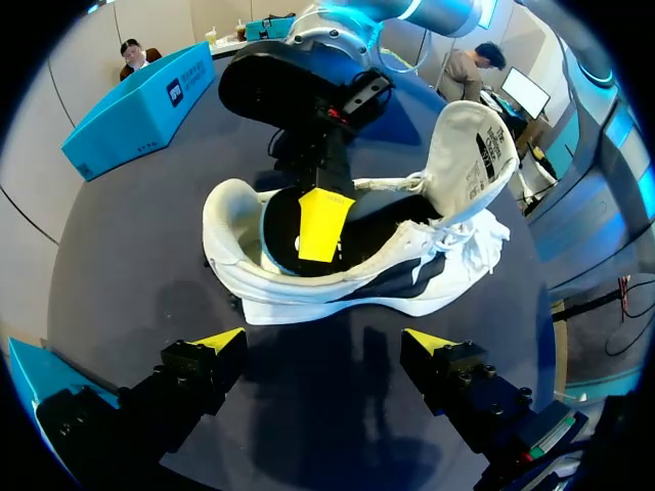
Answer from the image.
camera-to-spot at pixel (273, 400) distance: 16 cm
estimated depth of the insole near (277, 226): 12 cm
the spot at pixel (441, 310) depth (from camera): 20 cm
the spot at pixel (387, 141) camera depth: 30 cm
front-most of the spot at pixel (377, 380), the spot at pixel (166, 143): the spot at pixel (377, 380)
